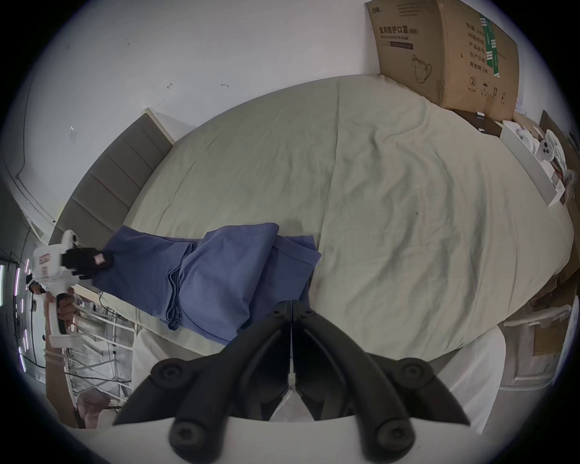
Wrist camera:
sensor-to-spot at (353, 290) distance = 7.3in
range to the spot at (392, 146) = 11.0in
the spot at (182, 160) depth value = 24.3in
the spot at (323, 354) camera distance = 2.4in
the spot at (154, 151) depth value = 32.7in
